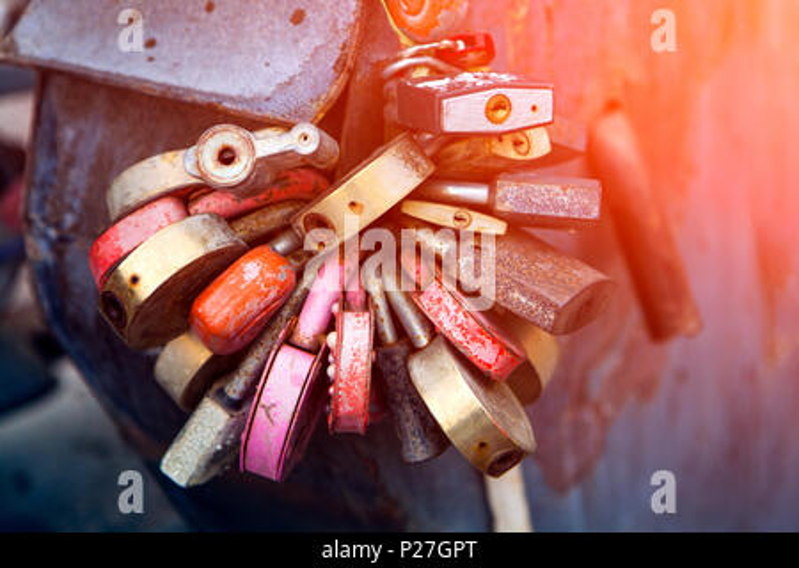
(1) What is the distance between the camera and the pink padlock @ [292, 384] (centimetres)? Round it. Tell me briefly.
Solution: In camera coordinates, the pink padlock @ [292, 384] has a depth of 36 centimetres.
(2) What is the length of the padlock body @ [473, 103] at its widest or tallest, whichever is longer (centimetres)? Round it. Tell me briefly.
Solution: The estimated length of the padlock body @ [473, 103] is 5 centimetres.
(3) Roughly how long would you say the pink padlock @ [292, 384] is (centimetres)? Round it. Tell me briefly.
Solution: Along its longest axis, the pink padlock @ [292, 384] measures 8 centimetres.
